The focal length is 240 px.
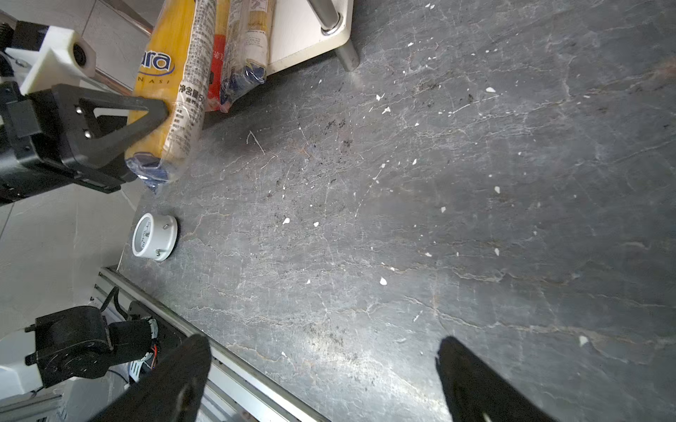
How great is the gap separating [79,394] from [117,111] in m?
0.64

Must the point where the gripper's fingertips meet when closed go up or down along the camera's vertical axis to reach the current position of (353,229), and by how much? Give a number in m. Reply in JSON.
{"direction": "up", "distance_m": 0.028}

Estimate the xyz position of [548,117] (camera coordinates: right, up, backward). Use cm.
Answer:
(21.3, 8.3, -22.4)

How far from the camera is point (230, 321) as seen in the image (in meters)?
0.36

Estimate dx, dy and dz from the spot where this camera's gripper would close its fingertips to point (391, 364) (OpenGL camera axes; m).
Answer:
(0.071, -0.097, -0.149)

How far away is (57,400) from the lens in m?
0.55

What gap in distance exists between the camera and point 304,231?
330 mm

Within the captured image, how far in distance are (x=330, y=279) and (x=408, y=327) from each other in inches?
3.95

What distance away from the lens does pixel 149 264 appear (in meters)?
0.51

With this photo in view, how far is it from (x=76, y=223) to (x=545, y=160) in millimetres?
879

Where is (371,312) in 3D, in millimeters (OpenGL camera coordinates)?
(53, -106, -264)

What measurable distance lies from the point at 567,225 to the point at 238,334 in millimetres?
395

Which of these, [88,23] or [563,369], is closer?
[563,369]

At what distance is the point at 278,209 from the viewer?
0.36 m

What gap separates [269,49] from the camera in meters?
0.35

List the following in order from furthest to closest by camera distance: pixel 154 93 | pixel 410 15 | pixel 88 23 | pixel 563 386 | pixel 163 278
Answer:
pixel 88 23, pixel 163 278, pixel 410 15, pixel 154 93, pixel 563 386

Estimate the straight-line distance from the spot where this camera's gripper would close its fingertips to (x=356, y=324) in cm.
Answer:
19.2

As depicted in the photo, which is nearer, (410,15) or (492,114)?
(492,114)

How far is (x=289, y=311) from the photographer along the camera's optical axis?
314mm

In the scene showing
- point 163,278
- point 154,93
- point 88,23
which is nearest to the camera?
point 154,93

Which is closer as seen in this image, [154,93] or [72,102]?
[72,102]

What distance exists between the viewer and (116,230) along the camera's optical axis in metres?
0.64

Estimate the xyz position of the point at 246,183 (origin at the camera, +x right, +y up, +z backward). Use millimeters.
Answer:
(-132, 44, -411)

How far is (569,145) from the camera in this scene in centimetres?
21.2

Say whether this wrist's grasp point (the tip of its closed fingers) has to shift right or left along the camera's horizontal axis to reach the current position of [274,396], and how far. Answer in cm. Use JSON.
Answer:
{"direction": "left", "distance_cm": 6.0}

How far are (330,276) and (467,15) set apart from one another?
0.34 metres

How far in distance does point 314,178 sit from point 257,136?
0.15 m
